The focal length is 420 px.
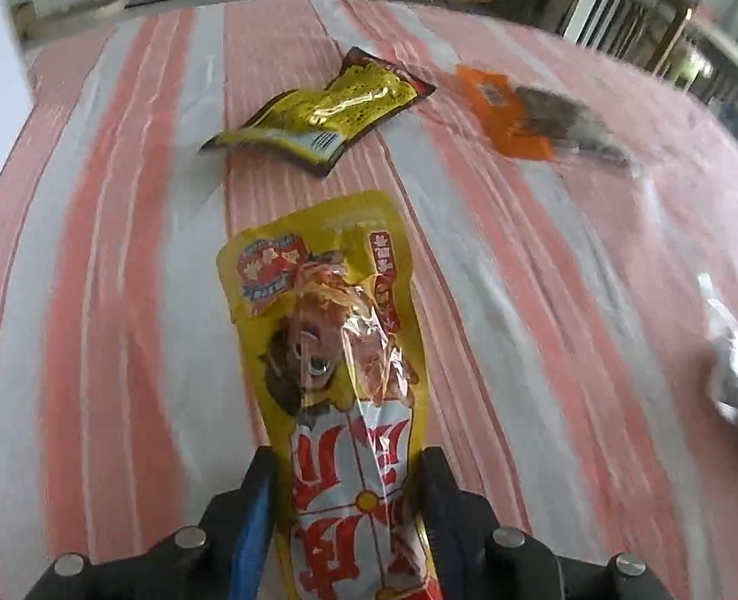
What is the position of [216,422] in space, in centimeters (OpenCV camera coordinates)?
(-4.8, 3.8, 12.1)

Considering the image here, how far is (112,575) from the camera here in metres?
0.06

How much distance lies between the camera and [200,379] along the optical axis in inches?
5.03

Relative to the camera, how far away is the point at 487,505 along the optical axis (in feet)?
0.28

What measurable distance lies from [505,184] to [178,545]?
0.22 meters

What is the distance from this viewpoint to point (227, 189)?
0.578 feet

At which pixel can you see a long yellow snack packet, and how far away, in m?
(336, 389), 0.098 m

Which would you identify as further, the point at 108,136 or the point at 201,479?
the point at 108,136

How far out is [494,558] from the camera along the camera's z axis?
0.217 ft

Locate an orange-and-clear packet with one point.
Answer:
[540,121]

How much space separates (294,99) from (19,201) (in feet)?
0.52

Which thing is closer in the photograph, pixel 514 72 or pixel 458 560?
pixel 458 560

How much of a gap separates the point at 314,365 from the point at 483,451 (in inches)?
2.73

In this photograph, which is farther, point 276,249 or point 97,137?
point 97,137

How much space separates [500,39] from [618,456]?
0.41 meters

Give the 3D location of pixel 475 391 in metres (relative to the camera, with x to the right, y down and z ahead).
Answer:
(0.038, 0.032, 0.143)

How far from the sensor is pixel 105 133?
7.51 inches

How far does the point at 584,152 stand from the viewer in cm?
25.9

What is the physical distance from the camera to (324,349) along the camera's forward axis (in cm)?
10.3
